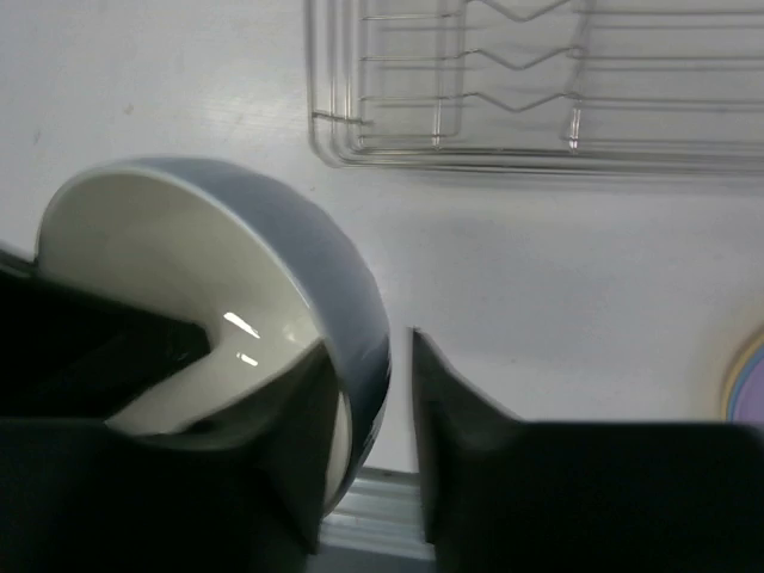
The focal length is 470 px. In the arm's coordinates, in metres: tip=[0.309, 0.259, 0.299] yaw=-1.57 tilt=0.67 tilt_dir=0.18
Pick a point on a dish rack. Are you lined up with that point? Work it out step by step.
Dish rack: pixel (534, 86)
Spot straight below the gripper: (374, 342)
Error right in the picture: about 0.080 m
Error up in the picture: about 0.126 m
Picture right, in the arm's axes = (cos(yaw), sin(yaw)) = (cos(-1.57), sin(-1.57)) = (0.001, -1.000)
Picture up, in the arm's axes = (-sin(yaw), cos(yaw)) = (1.000, 0.001)
Move = error right * picture right + error up * picture up = 0.080 * (0.001, -1.000) + 0.126 * (1.000, 0.001) = (0.126, -0.080) m
Goal = tip + move = (0.309, 0.259) + (0.126, -0.080) = (0.435, 0.179) m
Distance to move = sqrt(0.126^2 + (-0.080)^2) = 0.149 m
Lined up (within 0.02 m)? 0.149 >= 0.02, so no
